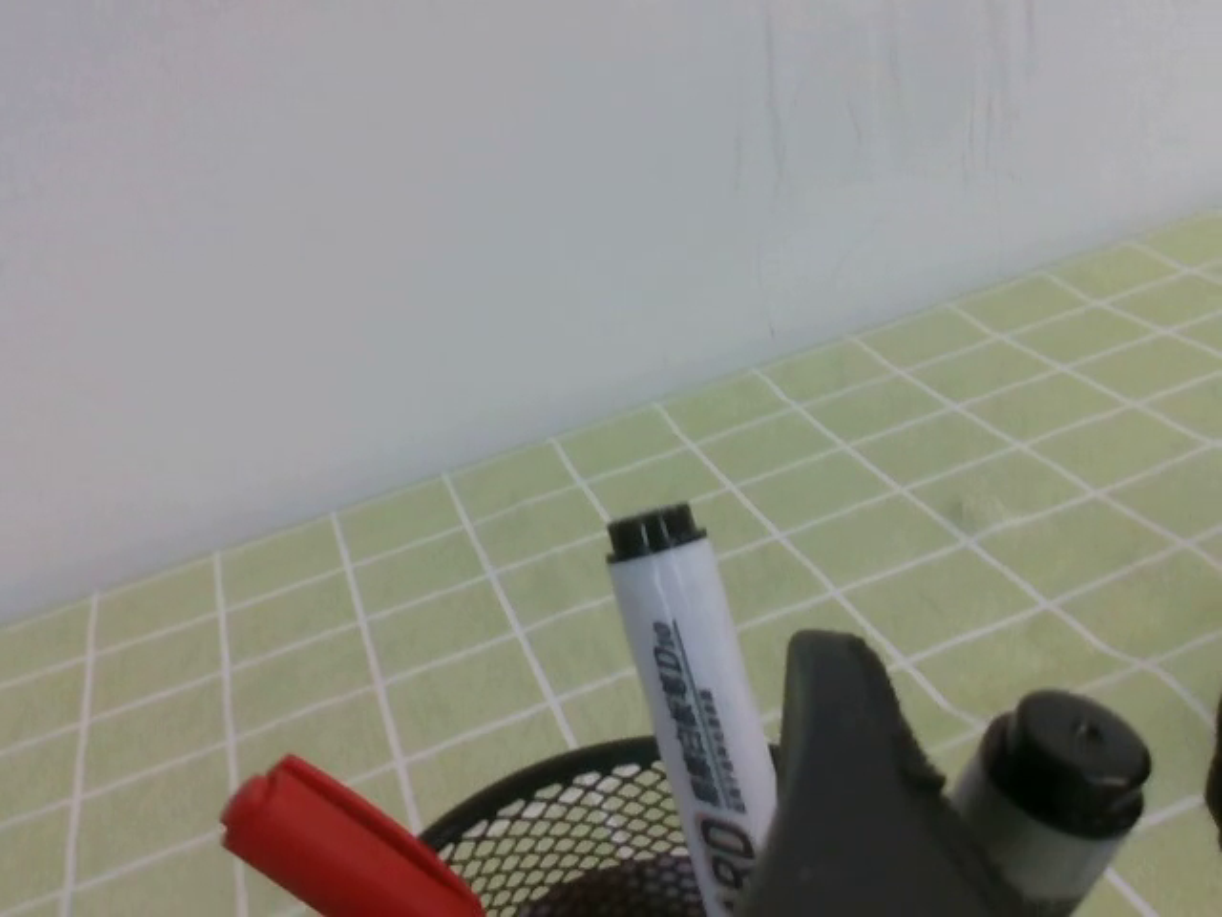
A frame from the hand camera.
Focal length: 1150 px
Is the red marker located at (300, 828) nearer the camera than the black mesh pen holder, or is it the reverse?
the red marker
